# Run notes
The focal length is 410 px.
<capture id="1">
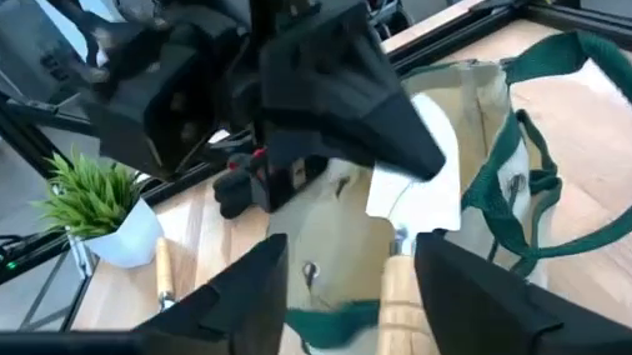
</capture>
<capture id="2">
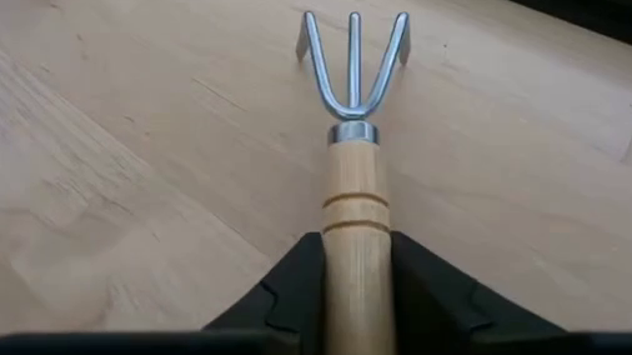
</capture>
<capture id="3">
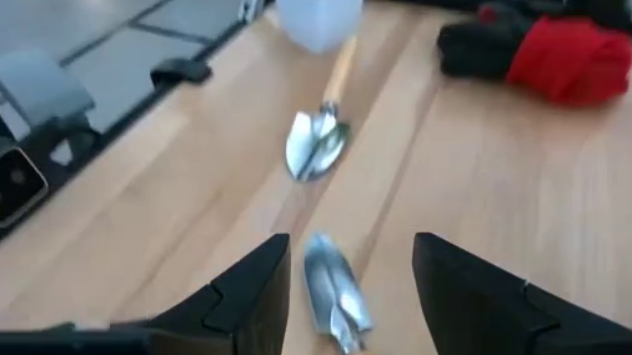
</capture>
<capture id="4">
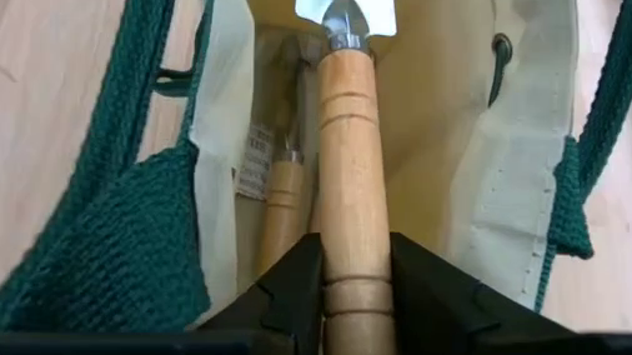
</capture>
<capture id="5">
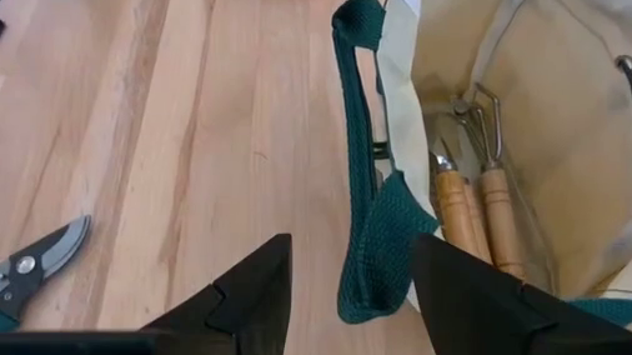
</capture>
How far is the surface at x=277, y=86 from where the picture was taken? 0.346 m
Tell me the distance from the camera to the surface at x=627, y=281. 0.165 m
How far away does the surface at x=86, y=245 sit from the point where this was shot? 0.286 m
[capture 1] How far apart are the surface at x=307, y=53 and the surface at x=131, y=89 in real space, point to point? 0.069 m
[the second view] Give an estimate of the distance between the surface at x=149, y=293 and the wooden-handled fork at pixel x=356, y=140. 0.064 m
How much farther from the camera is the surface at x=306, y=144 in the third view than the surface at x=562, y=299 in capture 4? 0.073 m
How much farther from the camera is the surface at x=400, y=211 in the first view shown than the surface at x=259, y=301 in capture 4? 0.082 m
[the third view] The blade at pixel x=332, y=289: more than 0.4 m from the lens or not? No
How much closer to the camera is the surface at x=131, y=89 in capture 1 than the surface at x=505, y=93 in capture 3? 0.213 m
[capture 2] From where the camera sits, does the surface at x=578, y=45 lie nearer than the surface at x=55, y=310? No
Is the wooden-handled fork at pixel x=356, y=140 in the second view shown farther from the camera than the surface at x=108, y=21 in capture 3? No
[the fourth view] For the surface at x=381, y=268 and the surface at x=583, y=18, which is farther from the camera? The surface at x=583, y=18
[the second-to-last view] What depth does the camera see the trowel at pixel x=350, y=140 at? 0.101 m
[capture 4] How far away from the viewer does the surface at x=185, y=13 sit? 0.231 m
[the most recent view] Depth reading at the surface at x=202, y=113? 0.336 m
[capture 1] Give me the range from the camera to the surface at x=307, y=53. 0.163 m
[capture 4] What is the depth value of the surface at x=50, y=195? 0.186 m
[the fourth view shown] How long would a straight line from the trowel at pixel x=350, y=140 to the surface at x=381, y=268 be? 0.032 m
